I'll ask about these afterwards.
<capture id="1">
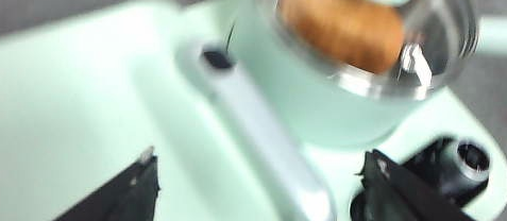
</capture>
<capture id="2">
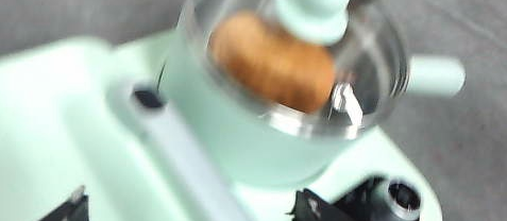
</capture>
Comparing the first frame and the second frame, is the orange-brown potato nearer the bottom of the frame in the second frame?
yes

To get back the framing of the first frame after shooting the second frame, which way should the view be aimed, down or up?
down

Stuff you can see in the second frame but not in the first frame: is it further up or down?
up

